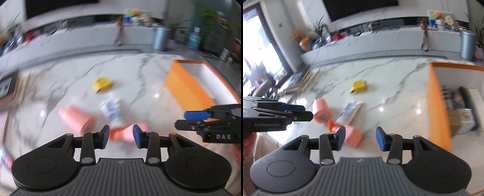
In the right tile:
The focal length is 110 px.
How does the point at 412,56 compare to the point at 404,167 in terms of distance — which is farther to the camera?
the point at 412,56

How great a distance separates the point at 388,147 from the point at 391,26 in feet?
6.624

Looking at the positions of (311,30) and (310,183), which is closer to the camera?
(310,183)

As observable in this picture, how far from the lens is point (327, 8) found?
1495 millimetres

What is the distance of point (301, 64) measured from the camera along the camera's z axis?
2.547 m

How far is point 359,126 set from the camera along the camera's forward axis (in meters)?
0.321

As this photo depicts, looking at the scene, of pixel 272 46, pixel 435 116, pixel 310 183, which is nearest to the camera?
pixel 310 183

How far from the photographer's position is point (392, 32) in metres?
1.448

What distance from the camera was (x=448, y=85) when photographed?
27.2 centimetres

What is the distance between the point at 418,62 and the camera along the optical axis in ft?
1.567

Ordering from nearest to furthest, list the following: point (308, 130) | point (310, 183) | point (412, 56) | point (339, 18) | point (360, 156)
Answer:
point (310, 183), point (360, 156), point (308, 130), point (412, 56), point (339, 18)

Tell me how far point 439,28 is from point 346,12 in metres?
1.512

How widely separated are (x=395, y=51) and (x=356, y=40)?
656 mm

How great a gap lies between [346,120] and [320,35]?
2.233 metres

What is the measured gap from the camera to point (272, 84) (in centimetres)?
141.9

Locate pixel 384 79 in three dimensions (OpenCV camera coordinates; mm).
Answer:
(83, -76, 453)

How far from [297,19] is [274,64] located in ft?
4.142

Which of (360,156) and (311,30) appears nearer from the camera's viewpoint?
(360,156)

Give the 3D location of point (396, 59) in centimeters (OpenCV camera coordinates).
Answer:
(16.8, -19.6, 54.8)

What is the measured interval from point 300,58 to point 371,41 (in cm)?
191.1

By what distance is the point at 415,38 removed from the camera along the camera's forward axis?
54.12 inches

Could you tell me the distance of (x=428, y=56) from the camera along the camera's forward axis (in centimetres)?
127.4

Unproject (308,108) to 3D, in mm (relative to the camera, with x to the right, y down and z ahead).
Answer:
(-240, 43, 459)
